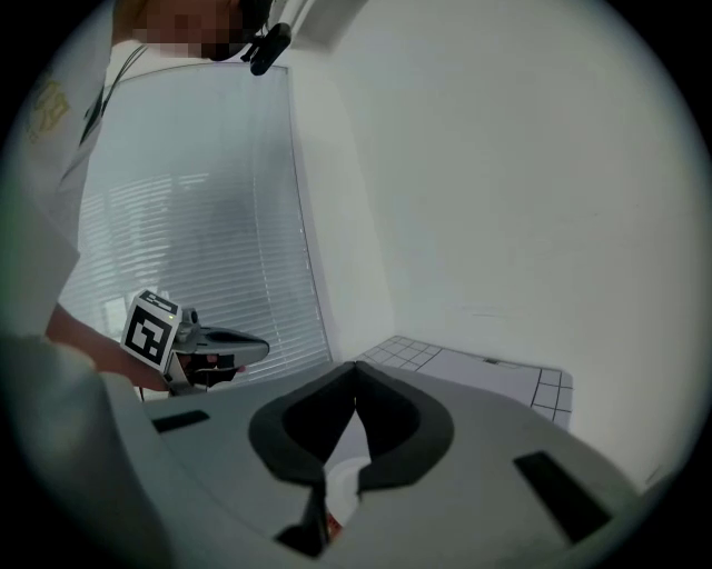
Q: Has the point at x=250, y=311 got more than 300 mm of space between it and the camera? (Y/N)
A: Y
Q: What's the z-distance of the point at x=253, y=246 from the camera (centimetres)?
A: 47 cm
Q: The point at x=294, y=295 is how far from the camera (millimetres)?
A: 526 mm
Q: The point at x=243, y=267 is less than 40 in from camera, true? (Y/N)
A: Y
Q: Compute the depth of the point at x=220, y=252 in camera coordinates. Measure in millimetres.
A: 420 mm
